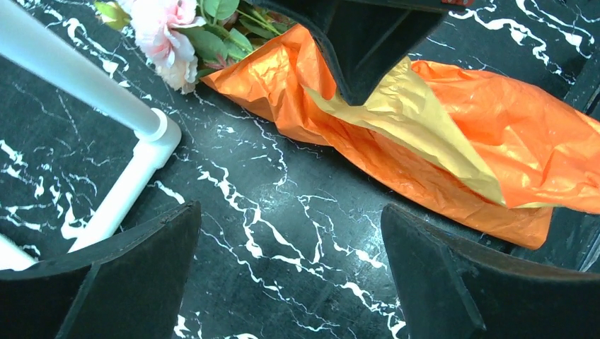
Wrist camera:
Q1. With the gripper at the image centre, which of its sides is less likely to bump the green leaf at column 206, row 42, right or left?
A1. Right

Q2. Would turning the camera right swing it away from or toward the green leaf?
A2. Away from

